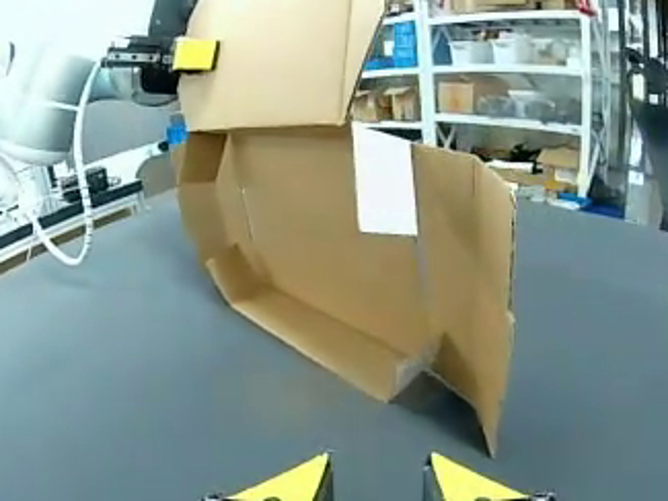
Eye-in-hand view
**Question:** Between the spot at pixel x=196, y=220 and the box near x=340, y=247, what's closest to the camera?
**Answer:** The box near x=340, y=247.

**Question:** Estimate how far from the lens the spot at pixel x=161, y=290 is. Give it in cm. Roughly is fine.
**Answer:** 42 centimetres.

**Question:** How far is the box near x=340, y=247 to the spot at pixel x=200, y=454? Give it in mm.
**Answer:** 152 millimetres.

